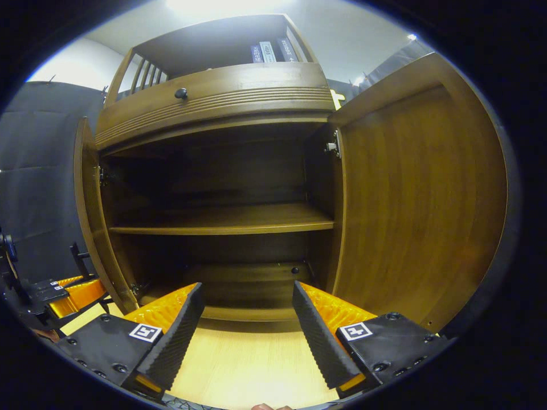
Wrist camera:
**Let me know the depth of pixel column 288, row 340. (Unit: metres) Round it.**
Approximately 0.39 m

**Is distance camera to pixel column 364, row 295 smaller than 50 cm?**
Yes

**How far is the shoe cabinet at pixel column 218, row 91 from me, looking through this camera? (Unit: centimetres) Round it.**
Approximately 27 cm

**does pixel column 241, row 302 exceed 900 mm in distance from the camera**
No

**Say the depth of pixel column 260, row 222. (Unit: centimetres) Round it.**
Approximately 38 cm

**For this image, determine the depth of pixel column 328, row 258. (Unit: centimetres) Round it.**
Approximately 39 cm

